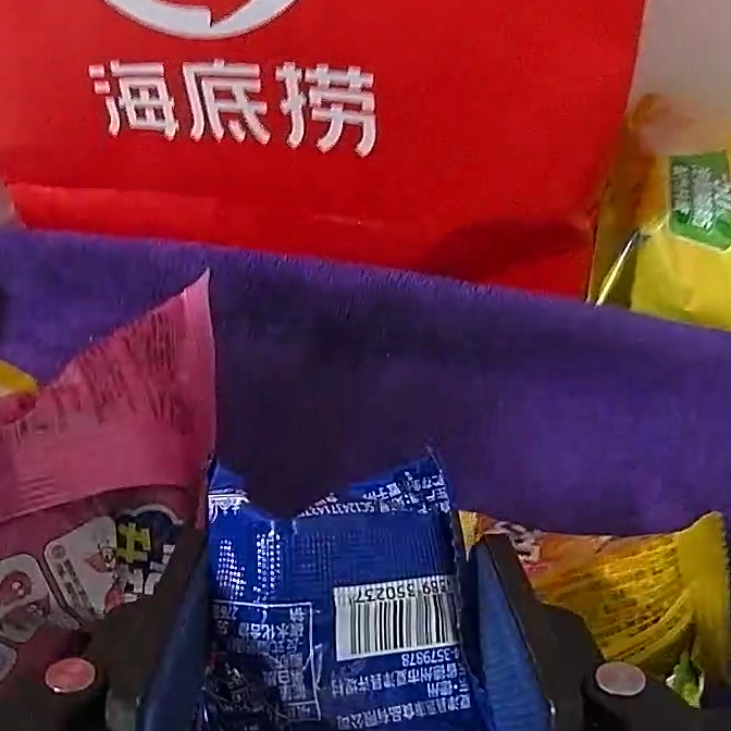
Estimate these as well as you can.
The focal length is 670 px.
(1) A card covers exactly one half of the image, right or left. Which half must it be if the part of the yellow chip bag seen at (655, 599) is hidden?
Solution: Right
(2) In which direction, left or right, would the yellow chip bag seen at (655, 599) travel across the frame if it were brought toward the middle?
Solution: Left
